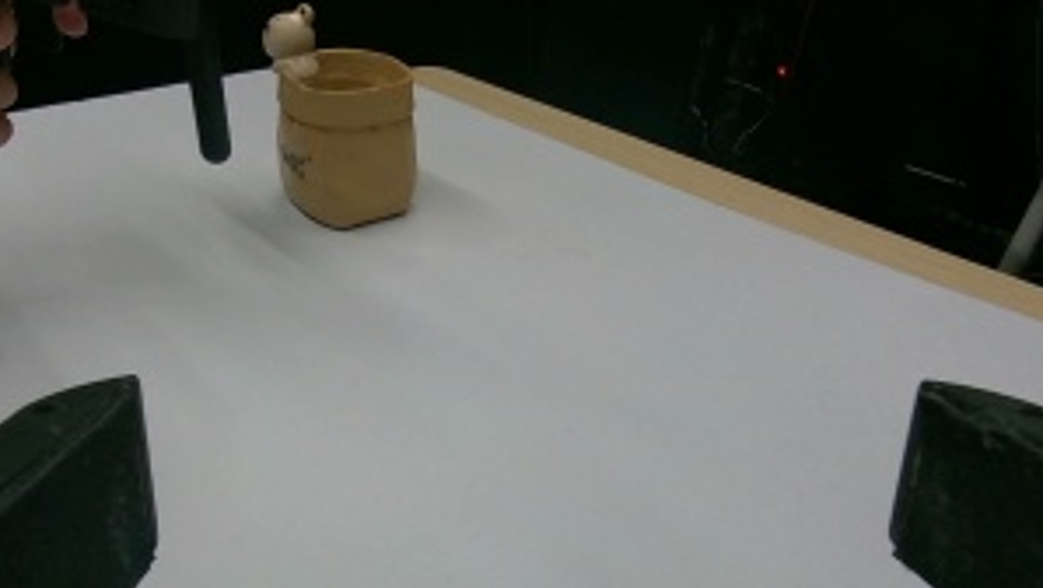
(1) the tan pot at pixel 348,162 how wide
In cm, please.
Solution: 7.3 cm
